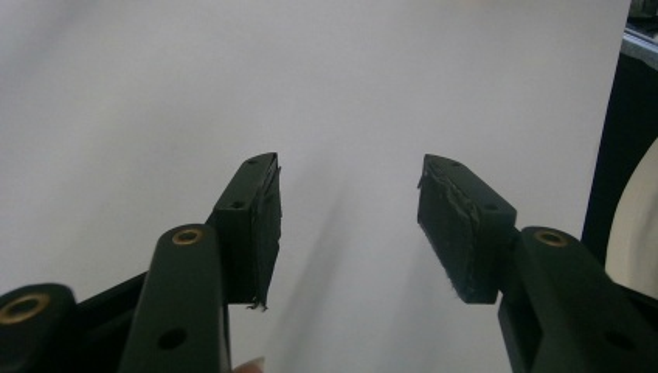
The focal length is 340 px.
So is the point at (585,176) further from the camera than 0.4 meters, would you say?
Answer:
no
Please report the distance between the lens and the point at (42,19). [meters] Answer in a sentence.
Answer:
The depth of the point at (42,19) is 0.190 meters.
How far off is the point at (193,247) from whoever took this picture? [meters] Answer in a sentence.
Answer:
The camera sees the point at (193,247) at a depth of 0.071 meters.
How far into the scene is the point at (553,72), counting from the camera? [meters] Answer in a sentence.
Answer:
In camera coordinates, the point at (553,72) has a depth of 0.205 meters.
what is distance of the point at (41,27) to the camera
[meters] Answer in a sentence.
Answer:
The scene depth at the point at (41,27) is 0.188 meters.
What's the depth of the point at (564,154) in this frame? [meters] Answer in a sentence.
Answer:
Looking through the camera, the point at (564,154) is about 0.185 meters away.
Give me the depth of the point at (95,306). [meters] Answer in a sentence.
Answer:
From where the picture was taken, the point at (95,306) is about 0.065 meters away.
